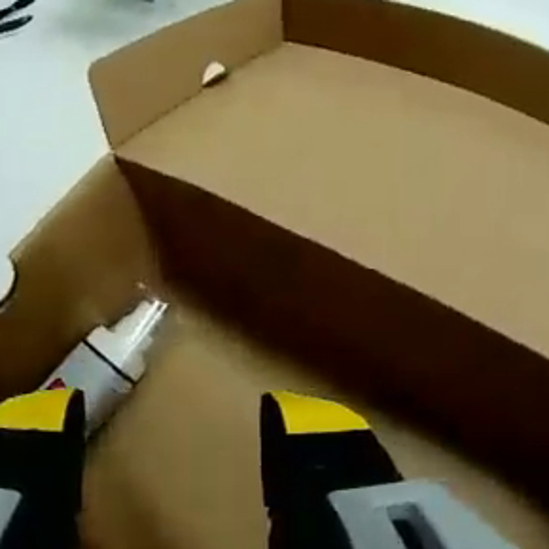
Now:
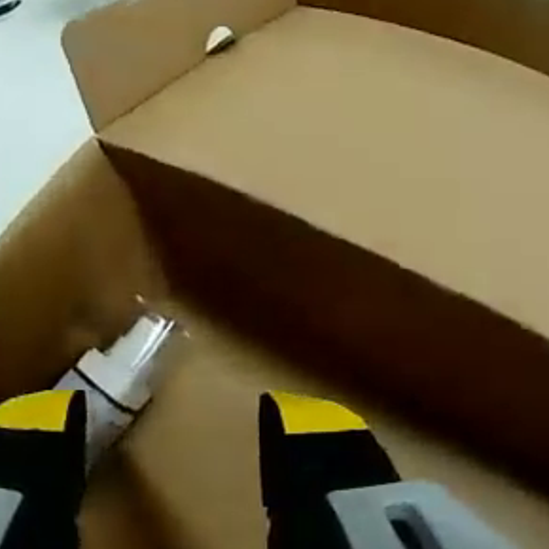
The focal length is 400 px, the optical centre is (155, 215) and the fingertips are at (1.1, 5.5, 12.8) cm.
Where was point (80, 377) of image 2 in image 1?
[89, 349]
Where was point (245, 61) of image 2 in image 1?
[240, 93]
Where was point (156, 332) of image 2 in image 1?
[152, 312]
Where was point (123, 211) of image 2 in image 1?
[131, 216]
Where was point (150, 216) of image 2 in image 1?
[155, 224]
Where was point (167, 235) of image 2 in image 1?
[169, 240]
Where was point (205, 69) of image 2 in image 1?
[203, 98]
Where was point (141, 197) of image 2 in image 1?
[146, 207]
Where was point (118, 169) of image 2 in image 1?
[129, 181]
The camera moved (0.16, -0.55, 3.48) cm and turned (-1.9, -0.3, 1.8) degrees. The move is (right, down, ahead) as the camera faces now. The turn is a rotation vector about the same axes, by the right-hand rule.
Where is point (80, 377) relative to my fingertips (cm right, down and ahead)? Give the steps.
Match in image 1: (89, 349)
Lens distortion: too large to triangulate
Estimated depth ≈ 14.7 cm
Right of the camera ≈ -3.0 cm
Down from the camera ≈ 6.4 cm
From the fingertips = (right, down, depth) - fingertips = (-3.0, 6.4, 14.7) - (1.1, 5.5, 12.8) = (-4.1, 0.9, 1.9) cm
Would closing now pinch that exact spot? no
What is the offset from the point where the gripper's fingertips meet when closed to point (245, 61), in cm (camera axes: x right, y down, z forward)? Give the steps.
Match in image 1: (240, 93)
Lens distortion: too large to triangulate
Estimated depth ≈ 15.0 cm
Right of the camera ≈ 3.6 cm
Down from the camera ≈ -6.2 cm
From the fingertips = (right, down, depth) - fingertips = (3.6, -6.2, 15.0) - (1.1, 5.5, 12.8) = (2.5, -11.7, 2.2) cm
Would closing now pinch that exact spot? no
